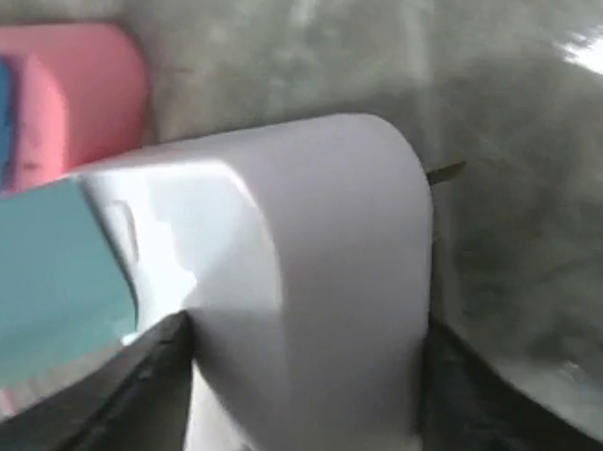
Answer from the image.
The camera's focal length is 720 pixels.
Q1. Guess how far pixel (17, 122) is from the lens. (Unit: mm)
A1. 215 mm

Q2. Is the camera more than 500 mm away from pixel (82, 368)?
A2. No

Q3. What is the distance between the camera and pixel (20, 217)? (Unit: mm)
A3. 176 mm

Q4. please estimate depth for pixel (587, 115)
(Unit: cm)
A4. 11.8 cm

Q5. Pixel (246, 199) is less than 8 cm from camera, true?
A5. No

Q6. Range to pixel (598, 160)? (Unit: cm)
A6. 11.9 cm

